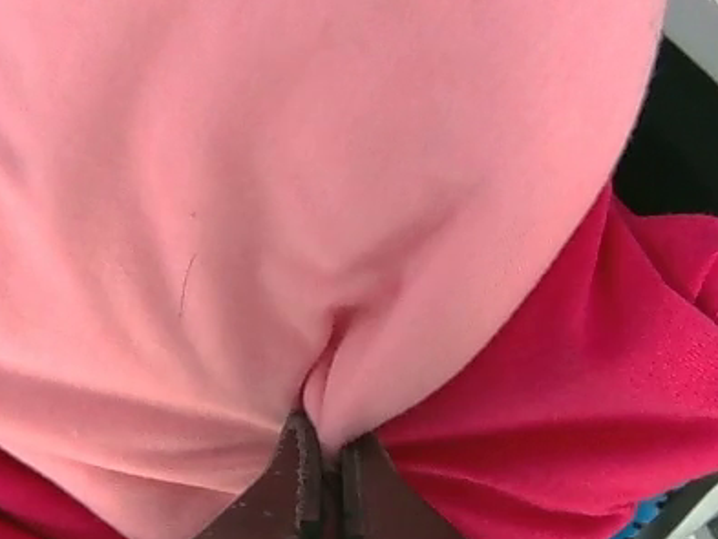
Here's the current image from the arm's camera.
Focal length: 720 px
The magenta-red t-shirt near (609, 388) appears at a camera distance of 12.7 cm.
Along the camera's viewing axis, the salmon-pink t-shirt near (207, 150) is 12.3 cm out.
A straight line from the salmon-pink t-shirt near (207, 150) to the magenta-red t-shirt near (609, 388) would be 8.2 cm long.
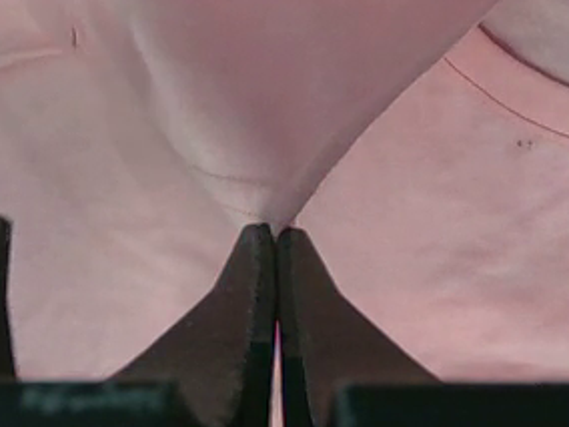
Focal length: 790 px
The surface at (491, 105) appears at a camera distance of 25.0 cm.
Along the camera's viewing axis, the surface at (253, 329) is 9.5 cm out.
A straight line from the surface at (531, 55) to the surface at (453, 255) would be 8.1 cm long.
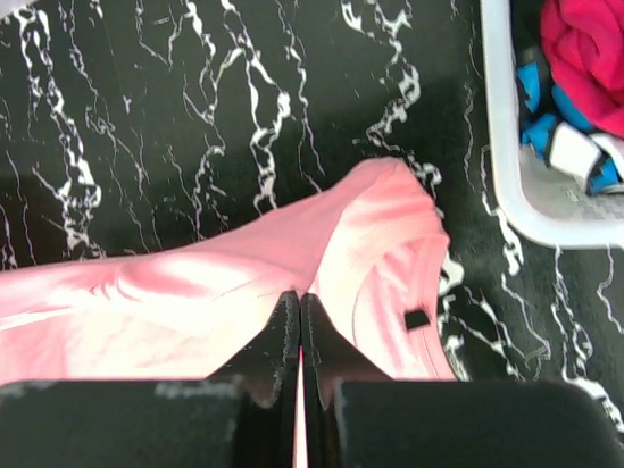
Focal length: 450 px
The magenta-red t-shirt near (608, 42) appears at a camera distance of 23.4 cm.
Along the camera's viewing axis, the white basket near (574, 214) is 25.3 cm out.
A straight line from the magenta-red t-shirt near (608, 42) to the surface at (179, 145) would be 33.3 cm long.
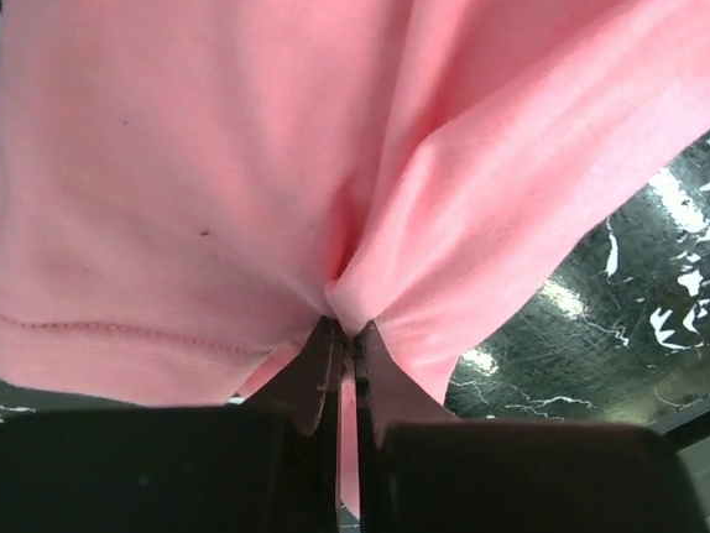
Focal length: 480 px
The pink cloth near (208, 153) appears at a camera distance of 10.7 cm.
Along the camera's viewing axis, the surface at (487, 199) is 11.9 cm out.
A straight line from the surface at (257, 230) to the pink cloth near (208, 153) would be 2.3 cm long.
